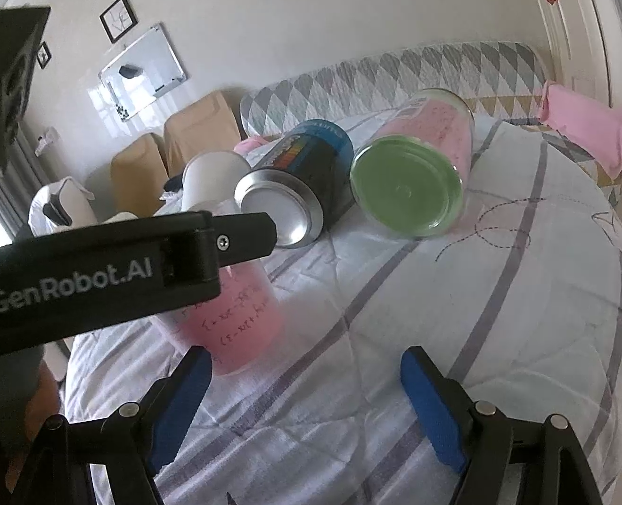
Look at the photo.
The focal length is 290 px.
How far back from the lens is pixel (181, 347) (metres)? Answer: I'd say 0.112 metres.
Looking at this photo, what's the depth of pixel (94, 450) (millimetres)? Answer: That's 48 millimetres.
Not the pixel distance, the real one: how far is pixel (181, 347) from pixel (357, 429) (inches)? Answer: I'd say 3.2 inches.
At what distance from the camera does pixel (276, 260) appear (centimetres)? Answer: Looks like 19.4 centimetres.
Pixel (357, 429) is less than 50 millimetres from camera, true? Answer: no
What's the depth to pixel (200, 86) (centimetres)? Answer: Its depth is about 133.9 centimetres.
